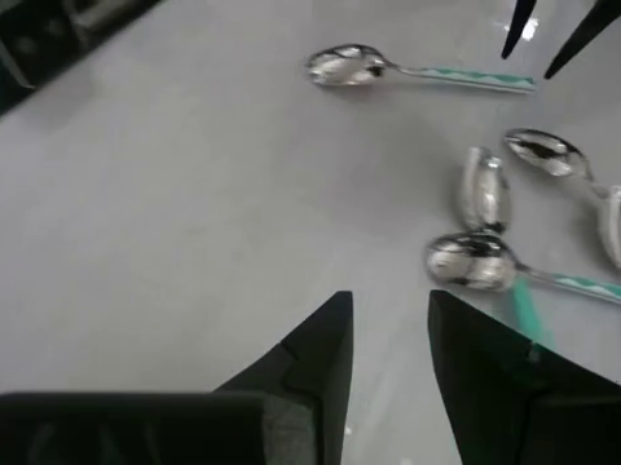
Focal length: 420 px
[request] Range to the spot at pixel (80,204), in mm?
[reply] about 205 millimetres
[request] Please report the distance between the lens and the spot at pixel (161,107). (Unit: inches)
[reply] about 9.3 inches
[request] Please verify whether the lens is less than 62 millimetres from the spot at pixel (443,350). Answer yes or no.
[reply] no
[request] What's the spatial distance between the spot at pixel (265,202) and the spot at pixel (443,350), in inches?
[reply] about 5.8 inches
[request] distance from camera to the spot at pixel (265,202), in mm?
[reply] about 222 millimetres
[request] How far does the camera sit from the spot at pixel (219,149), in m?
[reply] about 0.231 metres
